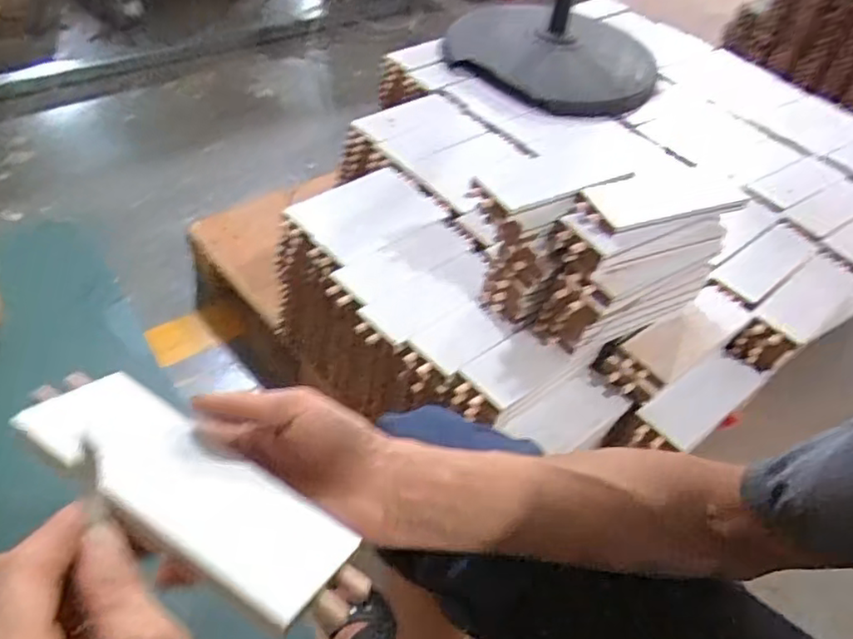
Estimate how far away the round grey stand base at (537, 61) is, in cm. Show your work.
Endpoints: (449, 27), (652, 95)
Actual size ≈ 37.8 cm
Apparent size = √((652 − 449)² + (95 − 27)²) = 214 px
Focal length ≈ 650 px
Distance from the camera = focal length × actual size / apparent size = 650 × 37.8 / 214 = 114.8 cm
